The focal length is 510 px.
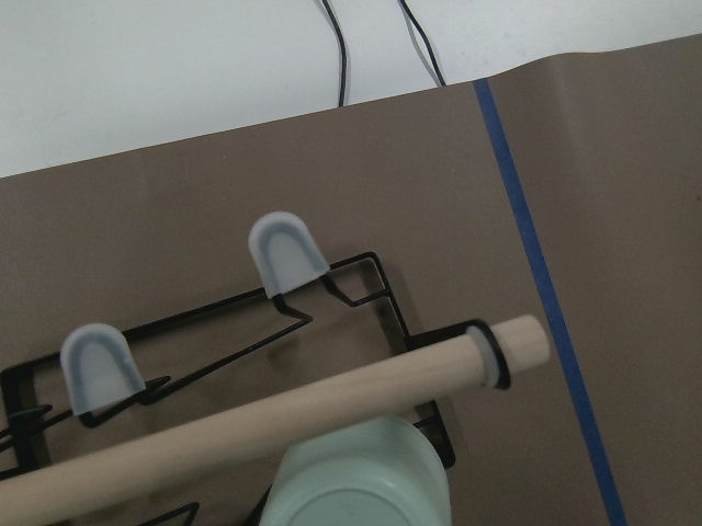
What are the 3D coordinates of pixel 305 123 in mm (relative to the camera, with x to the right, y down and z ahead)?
(-30, -94, 338)

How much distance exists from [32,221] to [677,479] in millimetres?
427

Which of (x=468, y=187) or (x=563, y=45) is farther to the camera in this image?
(x=563, y=45)

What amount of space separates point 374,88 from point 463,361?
373 millimetres

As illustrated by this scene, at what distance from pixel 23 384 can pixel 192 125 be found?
247 millimetres

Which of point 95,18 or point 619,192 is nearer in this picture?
point 619,192

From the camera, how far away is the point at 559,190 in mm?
334

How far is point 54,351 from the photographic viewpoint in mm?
308

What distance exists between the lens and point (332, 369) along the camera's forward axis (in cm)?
30.7

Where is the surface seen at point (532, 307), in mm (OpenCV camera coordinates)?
(114, 27, 320)

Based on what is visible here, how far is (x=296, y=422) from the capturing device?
0.130 meters

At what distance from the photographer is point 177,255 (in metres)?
0.321

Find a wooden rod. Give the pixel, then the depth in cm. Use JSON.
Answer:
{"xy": [275, 421], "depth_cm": 13.0}

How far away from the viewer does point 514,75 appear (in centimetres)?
34.6

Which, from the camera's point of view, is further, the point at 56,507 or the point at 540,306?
the point at 540,306

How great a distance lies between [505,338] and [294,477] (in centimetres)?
7.7

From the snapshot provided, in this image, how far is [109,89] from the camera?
449 millimetres

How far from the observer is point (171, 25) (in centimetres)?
46.3
